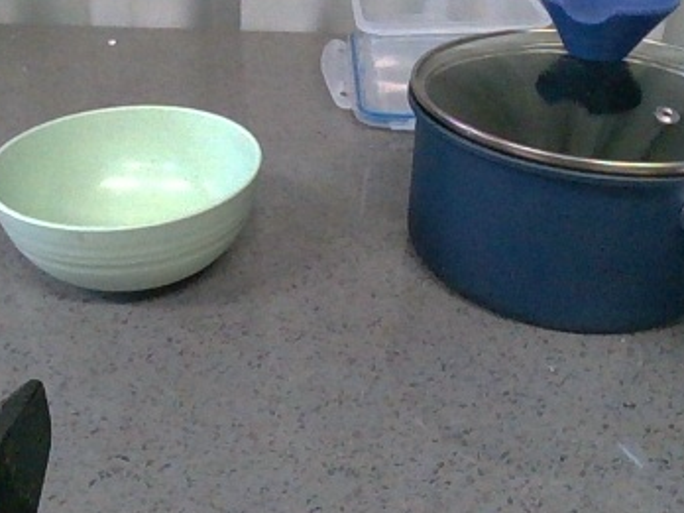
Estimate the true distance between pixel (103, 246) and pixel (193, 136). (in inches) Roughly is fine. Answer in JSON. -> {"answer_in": 5}
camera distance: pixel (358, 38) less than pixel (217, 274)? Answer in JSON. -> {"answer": false}
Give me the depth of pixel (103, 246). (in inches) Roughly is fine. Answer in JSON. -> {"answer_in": 13}
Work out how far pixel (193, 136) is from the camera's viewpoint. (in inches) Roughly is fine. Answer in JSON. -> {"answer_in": 16}
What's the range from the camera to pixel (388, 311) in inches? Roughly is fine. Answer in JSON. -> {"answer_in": 15}
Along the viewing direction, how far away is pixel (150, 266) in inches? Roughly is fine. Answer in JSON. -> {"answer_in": 13}
